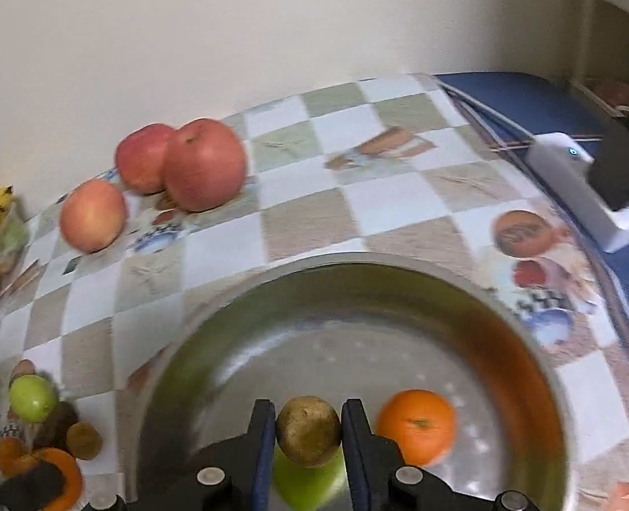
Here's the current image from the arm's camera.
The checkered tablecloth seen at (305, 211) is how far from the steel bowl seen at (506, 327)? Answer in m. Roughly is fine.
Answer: 0.16
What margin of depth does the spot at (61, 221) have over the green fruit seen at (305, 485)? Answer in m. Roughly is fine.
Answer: 0.14
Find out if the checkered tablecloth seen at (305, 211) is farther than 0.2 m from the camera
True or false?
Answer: True
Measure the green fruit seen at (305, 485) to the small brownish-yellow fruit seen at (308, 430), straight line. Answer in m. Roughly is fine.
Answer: 0.05
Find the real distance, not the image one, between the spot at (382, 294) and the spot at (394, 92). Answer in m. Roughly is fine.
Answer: 0.26
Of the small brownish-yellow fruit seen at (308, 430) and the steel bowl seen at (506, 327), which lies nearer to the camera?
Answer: small brownish-yellow fruit
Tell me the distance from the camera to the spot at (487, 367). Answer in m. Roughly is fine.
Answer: 0.16
